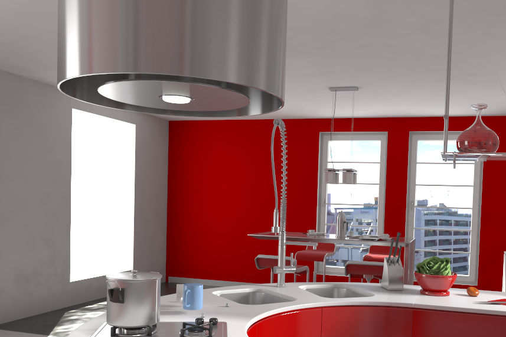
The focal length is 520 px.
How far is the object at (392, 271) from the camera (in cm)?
299.9
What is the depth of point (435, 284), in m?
2.812
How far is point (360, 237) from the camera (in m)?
5.596
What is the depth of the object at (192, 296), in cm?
217.7
